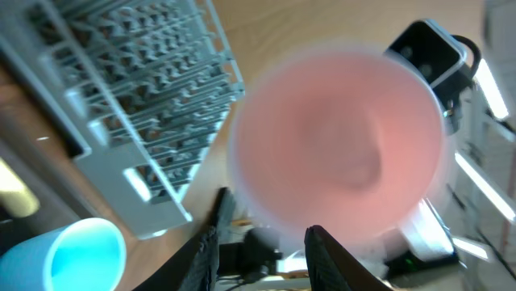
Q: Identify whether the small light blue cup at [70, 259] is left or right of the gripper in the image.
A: left
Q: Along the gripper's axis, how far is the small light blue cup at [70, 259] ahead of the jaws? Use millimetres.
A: 115
